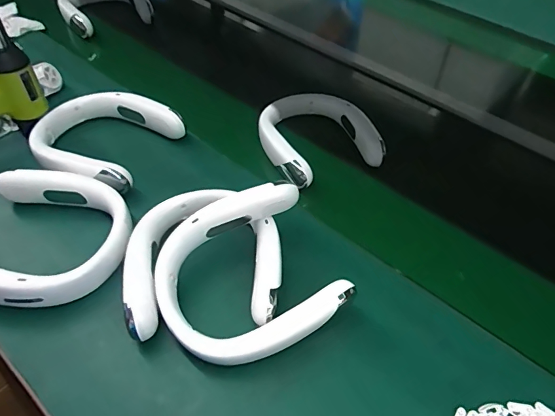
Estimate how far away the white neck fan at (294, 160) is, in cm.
72.8
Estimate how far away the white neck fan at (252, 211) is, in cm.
49.9
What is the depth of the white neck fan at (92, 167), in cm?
67.4
